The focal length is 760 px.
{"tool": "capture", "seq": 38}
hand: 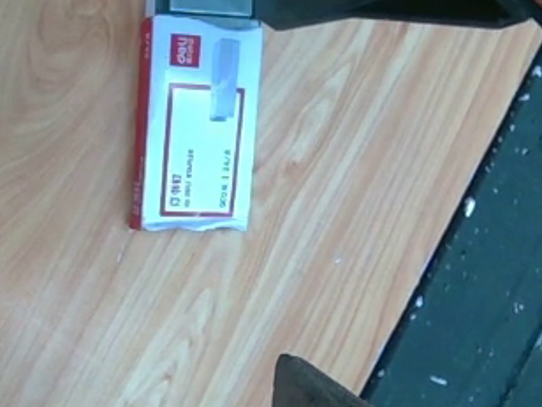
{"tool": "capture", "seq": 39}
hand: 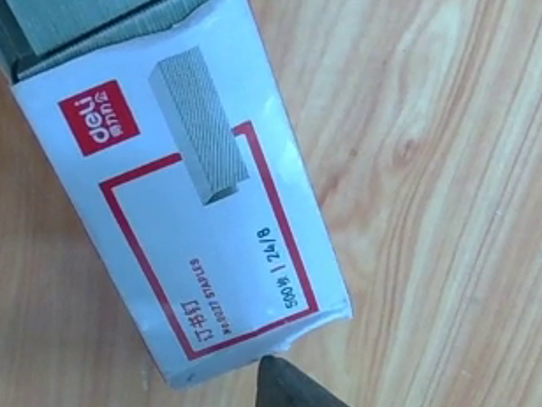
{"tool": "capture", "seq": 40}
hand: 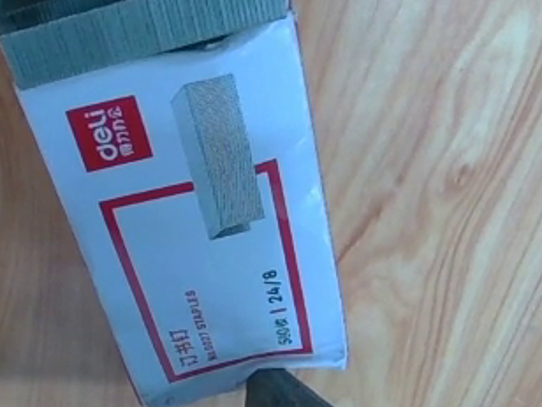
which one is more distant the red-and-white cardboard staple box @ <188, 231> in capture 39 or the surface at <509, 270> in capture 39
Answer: The surface at <509, 270> in capture 39
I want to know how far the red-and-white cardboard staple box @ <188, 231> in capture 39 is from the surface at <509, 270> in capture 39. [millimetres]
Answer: 72 mm
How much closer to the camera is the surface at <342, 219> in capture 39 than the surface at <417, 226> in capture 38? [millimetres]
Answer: 161 mm
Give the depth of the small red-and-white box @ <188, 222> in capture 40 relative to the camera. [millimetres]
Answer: 114 mm
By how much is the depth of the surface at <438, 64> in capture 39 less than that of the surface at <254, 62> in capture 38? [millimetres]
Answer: 116 mm
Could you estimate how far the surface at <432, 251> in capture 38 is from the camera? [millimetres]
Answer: 317 mm
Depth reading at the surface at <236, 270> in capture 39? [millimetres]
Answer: 136 mm
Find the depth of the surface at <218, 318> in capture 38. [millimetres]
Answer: 277 mm
